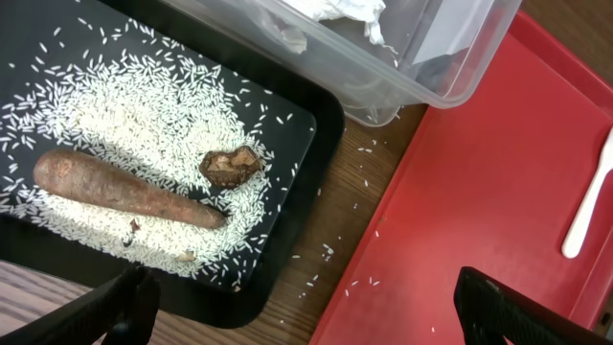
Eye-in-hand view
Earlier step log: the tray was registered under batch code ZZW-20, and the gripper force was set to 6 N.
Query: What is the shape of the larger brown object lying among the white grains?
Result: Elongated and tapered
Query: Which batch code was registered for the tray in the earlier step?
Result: The tray was registered under batch code ZZW-20.
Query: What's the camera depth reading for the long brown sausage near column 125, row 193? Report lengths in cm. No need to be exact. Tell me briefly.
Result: About 21 cm from the camera.
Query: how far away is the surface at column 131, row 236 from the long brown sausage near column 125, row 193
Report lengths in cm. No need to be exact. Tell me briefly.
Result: My estimate is 4 cm.
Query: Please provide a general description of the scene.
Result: A black tray covered with scattered white grains rests on a wooden surface and holds an elongated brown object and a small, rough brown lump. A clear plastic container with white material inside stands at the top, and a red tray holding a slender white item lies to the right. Two dark gripper fingers are visible at the lower edge, and some grains have spilled outside the black tray.
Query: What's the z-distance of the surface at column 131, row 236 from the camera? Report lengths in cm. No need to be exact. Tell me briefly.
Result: It's roughly 23 cm from the lens.
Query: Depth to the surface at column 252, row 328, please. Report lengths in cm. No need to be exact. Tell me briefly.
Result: Its depth is about 27 cm.
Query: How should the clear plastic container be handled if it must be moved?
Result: Grip its rim gently and keep it level.
